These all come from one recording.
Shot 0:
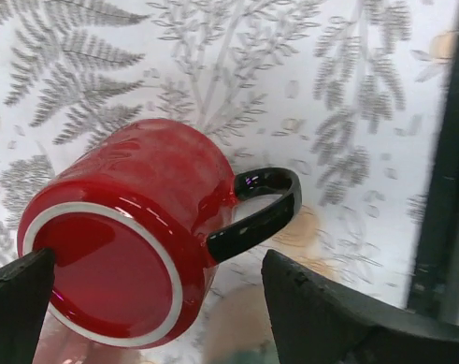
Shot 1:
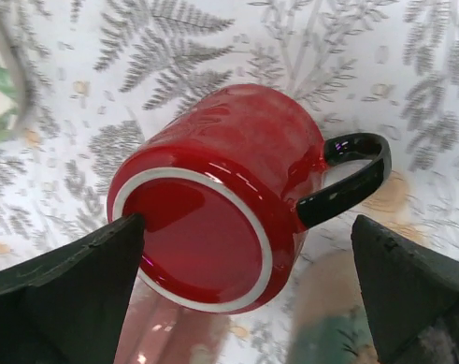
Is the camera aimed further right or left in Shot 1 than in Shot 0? left
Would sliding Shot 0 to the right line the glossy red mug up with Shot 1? yes
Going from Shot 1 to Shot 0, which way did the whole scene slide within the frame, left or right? left
